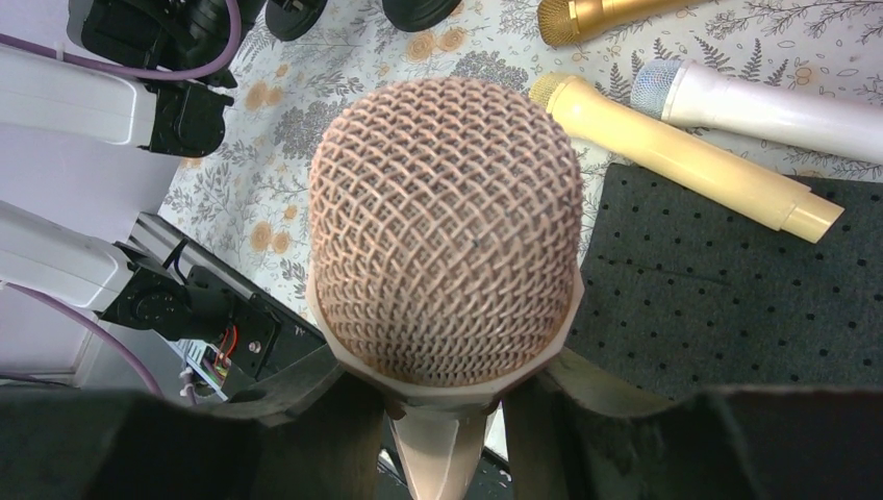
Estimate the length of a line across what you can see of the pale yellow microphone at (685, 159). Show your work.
Physical size ≈ 22.7 cm
Edge pixels: (533, 86), (828, 227)
Size in the image = √((828 - 533)² + (227 - 86)²) = 327 px
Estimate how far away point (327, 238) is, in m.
0.072
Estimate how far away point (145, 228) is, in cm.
70.8
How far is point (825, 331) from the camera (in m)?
0.277
